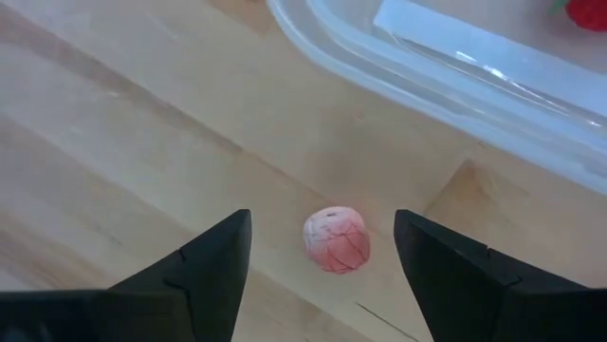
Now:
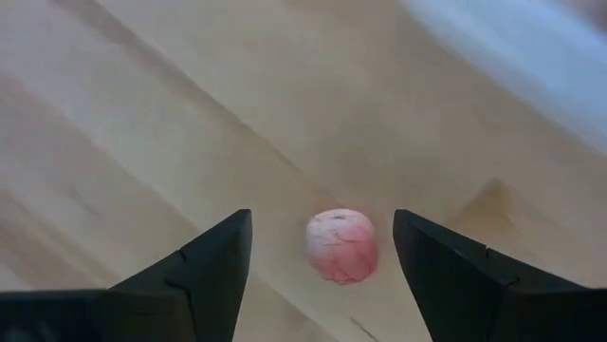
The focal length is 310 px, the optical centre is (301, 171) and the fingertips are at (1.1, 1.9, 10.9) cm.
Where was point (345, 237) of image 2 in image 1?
[337, 231]
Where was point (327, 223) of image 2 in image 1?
[321, 221]
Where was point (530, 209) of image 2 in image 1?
[502, 183]
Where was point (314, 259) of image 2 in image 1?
[312, 254]
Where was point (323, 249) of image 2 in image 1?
[319, 244]
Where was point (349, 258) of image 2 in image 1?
[343, 249]
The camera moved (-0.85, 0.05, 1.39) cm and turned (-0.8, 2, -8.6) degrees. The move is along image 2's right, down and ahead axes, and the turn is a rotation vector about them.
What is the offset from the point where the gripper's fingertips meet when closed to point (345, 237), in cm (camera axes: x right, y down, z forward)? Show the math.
Same point in image 1: (337, 231)
Lens distortion: small
Corrected for the turn = (337, 231) rotated by (0.8, -2, 8.6) degrees = (317, 230)
Disparity in x = 317 - 345 = -28 px
Pixels from centre = 317 - 301 = 16 px
Depth = (focal length * move right - pixels from centre * move ahead) / disparity = (310 * (-0.85) - 16 * 1.39) / (-28) = (-263.5 - 22.24) / (-28) = -285.74 / (-28) = 10.2 cm
Right of the camera = (x - centre x) * depth / focal length = (345 - 301) * 10.2 / 310 = 1.4 cm
Down from the camera = (y - centre y) * depth / focal length = (237 - 171) * 10.2 / 310 = 2.2 cm
From the fingertips = (right, down, depth) - fingertips = (1.4, 2.2, 10.2) - (1.1, 1.9, 10.9) = (0.3, 0.3, -0.7) cm
Between the fingers? yes
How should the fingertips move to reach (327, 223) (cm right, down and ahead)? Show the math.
Same point in image 1: (321, 221)
Lens distortion: small
Corrected for the turn = (321, 221) rotated by (0.8, -2, 8.6) degrees = (303, 218)
Disparity in x = 303 - 327 = -24 px
Pixels from centre = 303 - 301 = 2 px
Depth = (focal length * move right - pixels from centre * move ahead) / disparity = (310 * (-0.85) - 2 * 1.39) / (-24) = (-263.5 - 2.78) / (-24) = -266.28 / (-24) = 11.1 cm
Right of the camera = (x - centre x) * depth / focal length = (327 - 301) * 11.1 / 310 = 0.9 cm
Down from the camera = (y - centre y) * depth / focal length = (223 - 171) * 11.1 / 310 = 1.9 cm
From the fingertips = (right, down, depth) - fingertips = (0.9, 1.9, 11.1) - (1.1, 1.9, 10.9) = (-0.2, 0.0, 0.2) cm
Between the fingers? yes
